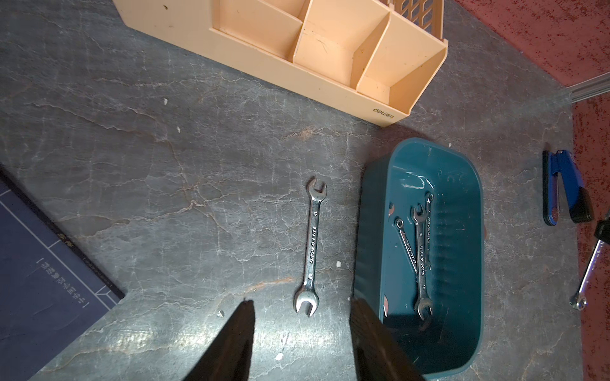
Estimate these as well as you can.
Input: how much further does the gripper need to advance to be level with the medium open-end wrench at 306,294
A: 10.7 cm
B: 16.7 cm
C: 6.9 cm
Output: A
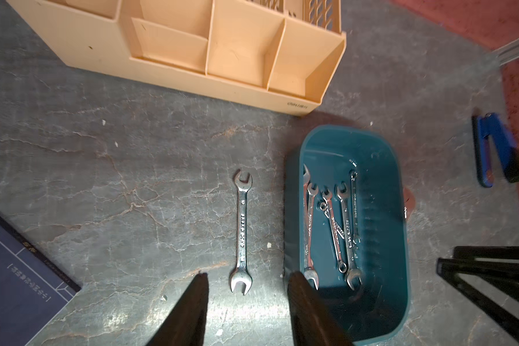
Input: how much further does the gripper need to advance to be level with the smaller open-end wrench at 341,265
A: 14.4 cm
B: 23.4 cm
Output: A
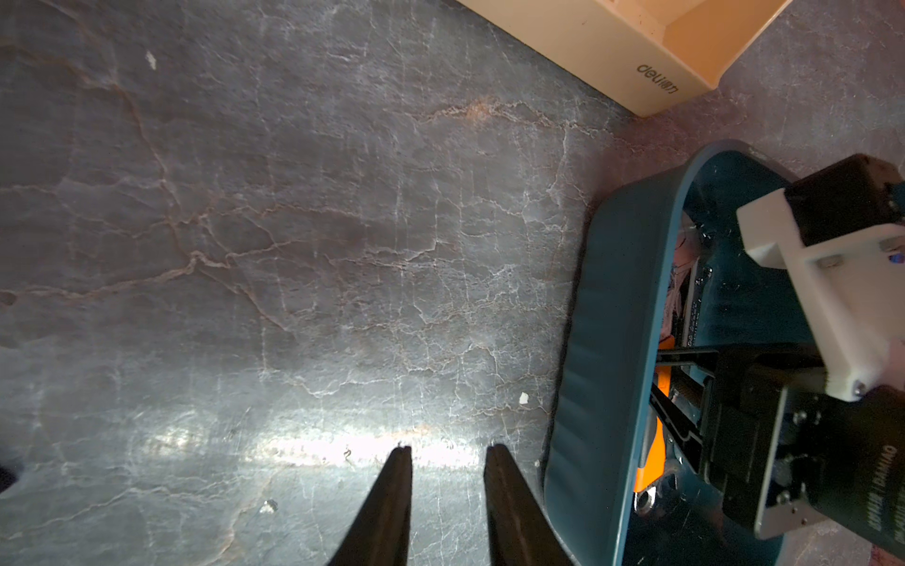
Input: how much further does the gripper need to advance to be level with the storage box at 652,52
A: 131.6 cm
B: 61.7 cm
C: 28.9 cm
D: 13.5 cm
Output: D
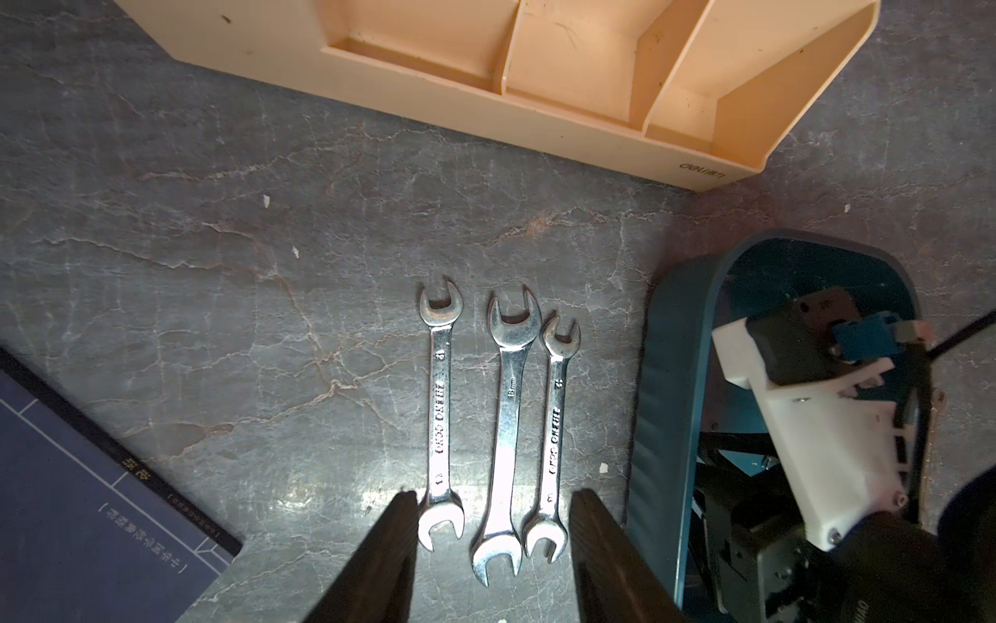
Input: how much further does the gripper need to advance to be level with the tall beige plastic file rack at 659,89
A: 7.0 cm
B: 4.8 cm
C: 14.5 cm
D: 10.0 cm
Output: C
